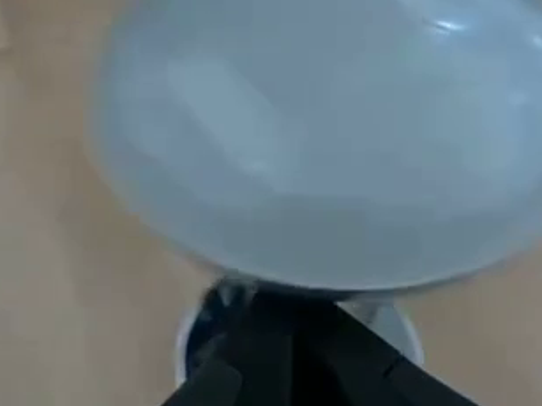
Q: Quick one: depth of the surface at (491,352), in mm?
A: About 253 mm.
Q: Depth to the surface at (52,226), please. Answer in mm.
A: About 284 mm.
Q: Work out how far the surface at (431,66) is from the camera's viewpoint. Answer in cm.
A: About 12.1 cm.
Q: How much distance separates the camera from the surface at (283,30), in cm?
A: About 12.1 cm.
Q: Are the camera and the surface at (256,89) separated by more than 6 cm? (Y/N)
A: Y.
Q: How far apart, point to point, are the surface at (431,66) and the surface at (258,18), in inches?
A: About 1.5 in.
